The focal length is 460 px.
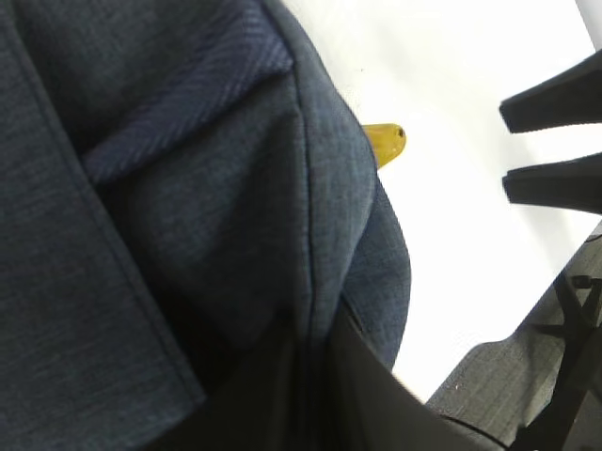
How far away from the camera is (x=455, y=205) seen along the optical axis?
1.432ft

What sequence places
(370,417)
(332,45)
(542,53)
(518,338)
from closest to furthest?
(370,417) → (332,45) → (542,53) → (518,338)

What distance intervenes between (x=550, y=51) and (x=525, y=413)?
134.7 cm

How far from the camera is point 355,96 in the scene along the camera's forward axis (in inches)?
15.42

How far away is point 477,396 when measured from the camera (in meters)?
1.415

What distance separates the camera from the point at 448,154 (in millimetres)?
440

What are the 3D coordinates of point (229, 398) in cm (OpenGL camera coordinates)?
(-1.2, -3.1, -7.6)

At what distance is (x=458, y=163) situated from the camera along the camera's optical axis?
0.446 m

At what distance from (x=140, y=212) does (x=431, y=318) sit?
13.40 inches

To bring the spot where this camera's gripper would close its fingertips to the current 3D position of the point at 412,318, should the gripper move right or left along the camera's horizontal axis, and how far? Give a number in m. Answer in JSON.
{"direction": "right", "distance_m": 0.091}

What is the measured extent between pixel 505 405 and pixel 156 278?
1628mm

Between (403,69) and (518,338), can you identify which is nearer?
(403,69)

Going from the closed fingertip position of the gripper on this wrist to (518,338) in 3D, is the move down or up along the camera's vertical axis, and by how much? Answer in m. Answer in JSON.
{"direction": "down", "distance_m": 0.389}

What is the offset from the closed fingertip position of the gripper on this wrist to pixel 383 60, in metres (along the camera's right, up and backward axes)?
(0.070, 0.169, -0.293)

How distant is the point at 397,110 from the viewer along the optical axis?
41.5 cm

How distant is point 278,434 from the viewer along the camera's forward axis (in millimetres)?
66

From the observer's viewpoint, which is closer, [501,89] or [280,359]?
[280,359]

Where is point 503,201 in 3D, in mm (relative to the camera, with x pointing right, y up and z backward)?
(205, 9, -473)

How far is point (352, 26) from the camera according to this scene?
401mm

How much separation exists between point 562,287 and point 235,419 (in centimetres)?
181.2

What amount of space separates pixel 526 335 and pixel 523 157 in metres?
1.268

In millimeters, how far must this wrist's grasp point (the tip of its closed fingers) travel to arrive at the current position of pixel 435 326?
314

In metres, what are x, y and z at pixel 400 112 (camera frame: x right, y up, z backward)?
(0.089, 0.088, -0.416)

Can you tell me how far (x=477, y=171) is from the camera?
1.504 feet

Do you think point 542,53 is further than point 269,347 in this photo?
Yes

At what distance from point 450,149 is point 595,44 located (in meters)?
0.345

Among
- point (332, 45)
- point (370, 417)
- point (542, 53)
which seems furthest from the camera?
point (542, 53)
